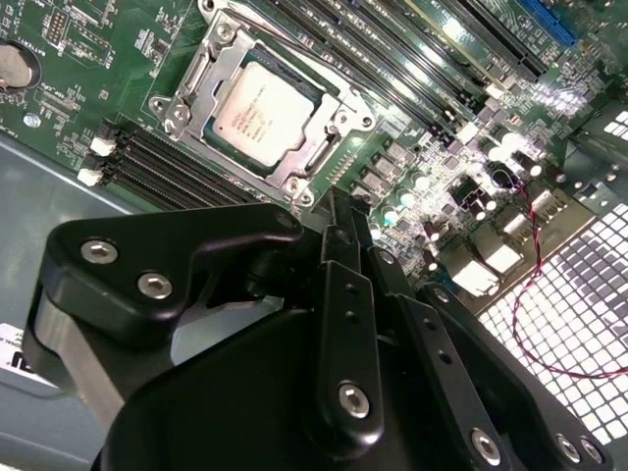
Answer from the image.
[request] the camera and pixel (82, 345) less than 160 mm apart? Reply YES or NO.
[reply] YES.
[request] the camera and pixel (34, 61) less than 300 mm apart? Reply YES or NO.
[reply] YES.
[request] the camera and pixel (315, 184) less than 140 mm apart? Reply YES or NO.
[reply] NO.
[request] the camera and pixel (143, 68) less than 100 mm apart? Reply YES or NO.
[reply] NO.
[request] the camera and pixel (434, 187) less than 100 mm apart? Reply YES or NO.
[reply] NO.
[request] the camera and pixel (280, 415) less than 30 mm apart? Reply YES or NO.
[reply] NO.
